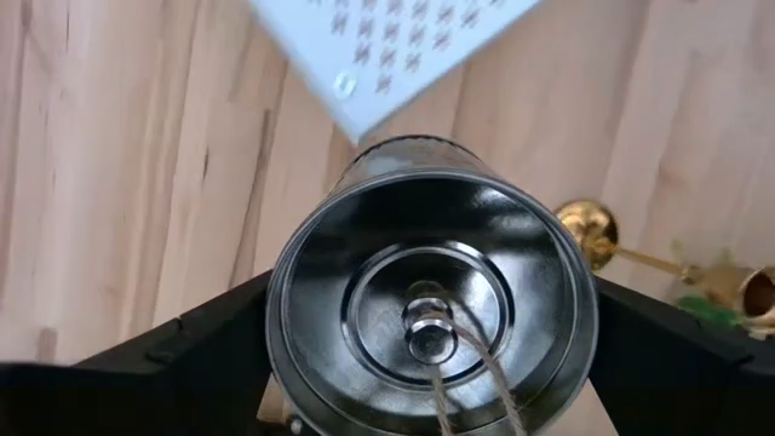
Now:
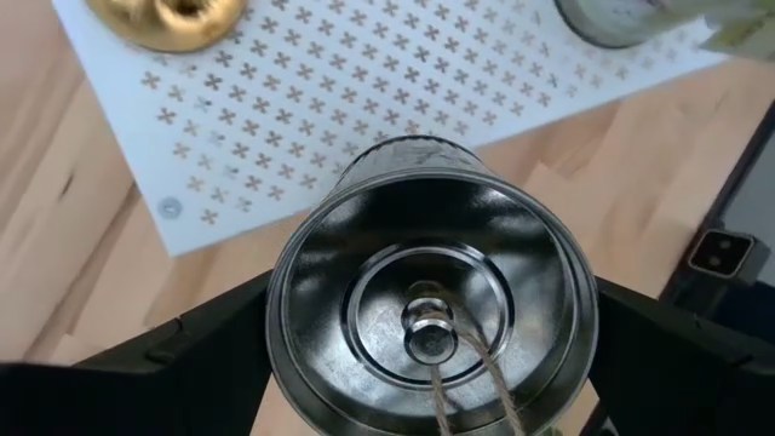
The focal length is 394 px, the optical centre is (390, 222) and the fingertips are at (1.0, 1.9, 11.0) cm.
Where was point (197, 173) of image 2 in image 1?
[360, 45]
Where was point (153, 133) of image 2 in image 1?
[309, 11]
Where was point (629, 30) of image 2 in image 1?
out of view
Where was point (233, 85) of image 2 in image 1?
out of view
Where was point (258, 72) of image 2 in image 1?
out of view
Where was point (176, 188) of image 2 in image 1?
[344, 64]
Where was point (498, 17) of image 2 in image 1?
out of view
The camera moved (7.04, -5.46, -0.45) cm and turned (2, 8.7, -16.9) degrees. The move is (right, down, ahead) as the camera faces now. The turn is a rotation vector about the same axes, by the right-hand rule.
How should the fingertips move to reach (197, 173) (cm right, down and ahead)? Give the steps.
Match in image 1: (360, 45)
Lens distortion: small
With the camera's turn undone = (360, 45) rotated by (-2, -8.7, 16.9) degrees = (352, 49)
Parallax in x = 352 - 197 = 155 px
Pixels from centre = 352 - 390 = -38 px
Depth = (focal length * move right - pixels from centre * move ahead) / parallax = (394 * 7.04 - (-38) * (-0.45)) / 155 = (2773.76 - 17.1) / 155 = 2756.66 / 155 = 17.8 cm
Right of the camera = (x - centre x) * depth / focal length = (197 - 390) * 17.8 / 394 = -8.7 cm
Down from the camera = (y - centre y) * depth / focal length = (173 - 222) * 17.8 / 394 = -2.2 cm
From the fingertips = (right, down, depth) - fingertips = (-8.7, -2.2, 17.8) - (1.0, 1.9, 11.0) = (-9.7, -4.1, 6.8) cm
If I closed now, would that point be between the fingertips? no
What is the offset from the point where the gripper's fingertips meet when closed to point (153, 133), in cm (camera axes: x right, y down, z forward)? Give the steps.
Match in image 1: (309, 11)
Lens distortion: small
With the camera's turn undone = (309, 11) rotated by (-2, -8.7, 16.9) degrees = (312, -1)
Parallax in x = 312 - 153 = 159 px
Pixels from centre = 312 - 390 = -78 px
Depth = (focal length * move right - pixels from centre * move ahead) / parallax = (394 * 7.04 - (-78) * (-0.45)) / 159 = (2773.76 - 35.1) / 159 = 2738.66 / 159 = 17.2 cm
Right of the camera: about -10.5 cm
Down from the camera: about -3.9 cm
From the fingertips = (right, down, depth) - fingertips = (-10.5, -3.9, 17.2) - (1.0, 1.9, 11.0) = (-11.5, -5.8, 6.2) cm
If I closed now, would that point be between the fingertips? no
